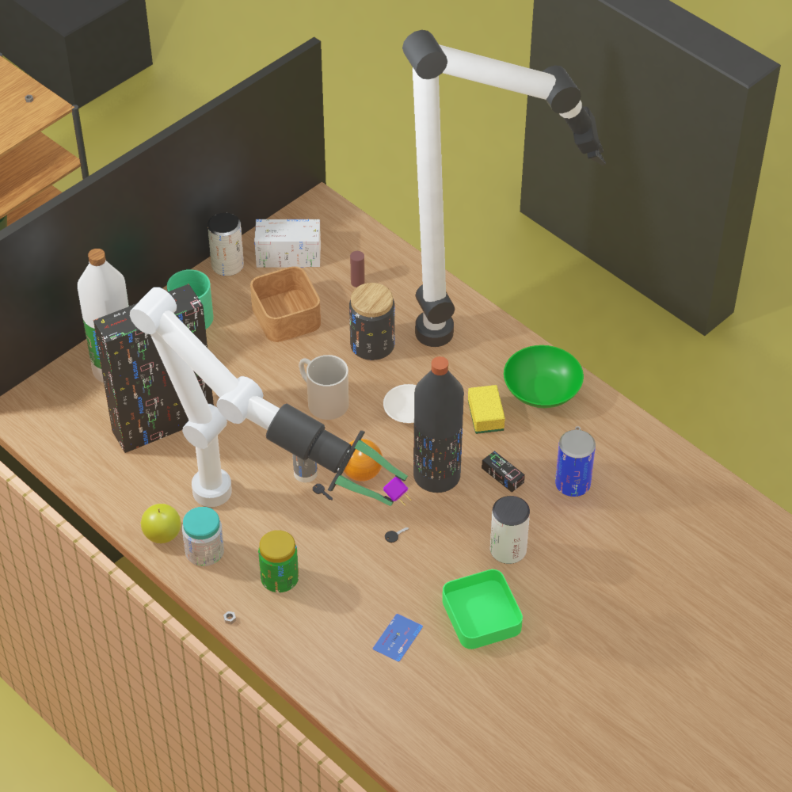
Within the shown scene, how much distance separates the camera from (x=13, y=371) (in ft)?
12.409

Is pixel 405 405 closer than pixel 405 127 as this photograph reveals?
Yes

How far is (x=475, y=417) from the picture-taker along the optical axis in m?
3.713

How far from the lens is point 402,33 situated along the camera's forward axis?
18.515ft

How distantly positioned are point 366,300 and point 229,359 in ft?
0.996

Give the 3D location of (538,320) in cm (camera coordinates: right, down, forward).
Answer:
(35.4, -18.8, 491.4)

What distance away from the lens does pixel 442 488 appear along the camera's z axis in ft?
11.923

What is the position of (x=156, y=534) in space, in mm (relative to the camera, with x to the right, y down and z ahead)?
(-428, 248, 3525)

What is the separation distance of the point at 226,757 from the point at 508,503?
657 millimetres

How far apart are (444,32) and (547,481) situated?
2322 mm

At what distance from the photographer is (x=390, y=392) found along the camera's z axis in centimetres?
377.7

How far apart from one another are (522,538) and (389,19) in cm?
258.3

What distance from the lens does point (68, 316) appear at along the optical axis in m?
3.812

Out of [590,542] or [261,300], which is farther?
[261,300]

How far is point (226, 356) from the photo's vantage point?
12.673ft

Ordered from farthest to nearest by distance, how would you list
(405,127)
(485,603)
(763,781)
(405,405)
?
1. (405,127)
2. (405,405)
3. (485,603)
4. (763,781)

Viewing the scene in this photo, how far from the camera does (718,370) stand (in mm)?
4806
